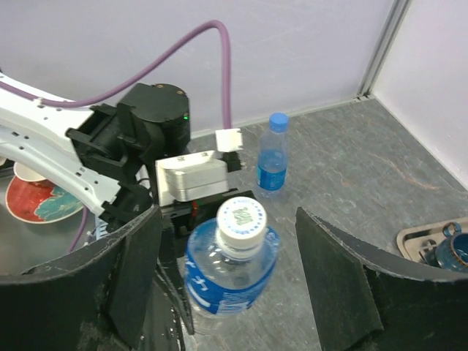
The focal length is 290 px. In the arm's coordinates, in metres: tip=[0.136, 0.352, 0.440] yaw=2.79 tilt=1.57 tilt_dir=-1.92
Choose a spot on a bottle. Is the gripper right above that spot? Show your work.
Bottle: pixel (223, 281)
Where the gripper would land: (229, 234)
Offset right in the picture ≈ -0.004 m
Offset up in the picture ≈ -0.012 m
Picture right, in the arm's axes = (cos(yaw), sin(yaw)) = (cos(2.79), sin(2.79)) = (-0.939, 0.344)
Picture up, in the arm's axes = (-sin(yaw), cos(yaw)) = (-0.344, -0.939)
Move = offset right · picture right + offset up · picture up = -0.004 · (-0.939, 0.344) + (-0.012) · (-0.344, -0.939) = (0.008, 0.010) m
Goal = tip + move = (0.136, 0.352) + (0.008, 0.010) = (0.144, 0.362) m
Distance to move = √(0.008² + 0.010²) = 0.013 m
Lined up (within 0.02 m)? 0.013 < 0.02, so yes
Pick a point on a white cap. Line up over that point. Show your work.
White cap: pixel (241, 217)
Where the gripper would land: (229, 234)
Offset right in the picture ≈ 0.008 m
Offset up in the picture ≈ 0.011 m
Picture right, in the arm's axes = (cos(yaw), sin(yaw)) = (cos(2.79), sin(2.79)) = (-0.939, 0.344)
Picture up, in the arm's axes = (-sin(yaw), cos(yaw)) = (-0.344, -0.939)
Move = offset right · picture right + offset up · picture up = 0.008 · (-0.939, 0.344) + 0.011 · (-0.344, -0.939) = (-0.011, -0.008) m
Goal = tip + move = (0.136, 0.352) + (-0.011, -0.008) = (0.125, 0.344) m
Distance to move = √((-0.011)² + (-0.008)²) = 0.014 m
Already lined up (within 0.02 m)? 0.014 < 0.02, so yes
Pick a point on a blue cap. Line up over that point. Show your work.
Blue cap: pixel (278, 120)
Where the gripper would land: (229, 234)
Offset right in the picture ≈ 0.081 m
Offset up in the picture ≈ 0.312 m
Picture right, in the arm's axes = (cos(yaw), sin(yaw)) = (cos(2.79), sin(2.79)) = (-0.939, 0.344)
Picture up, in the arm's axes = (-sin(yaw), cos(yaw)) = (-0.344, -0.939)
Move = offset right · picture right + offset up · picture up = 0.081 · (-0.939, 0.344) + 0.312 · (-0.344, -0.939) = (-0.183, -0.265) m
Goal = tip + move = (0.136, 0.352) + (-0.183, -0.265) = (-0.047, 0.087) m
Distance to move = √((-0.183)² + (-0.265)²) = 0.322 m
Already lined up (within 0.02 m)? 0.322 ≥ 0.02, so no
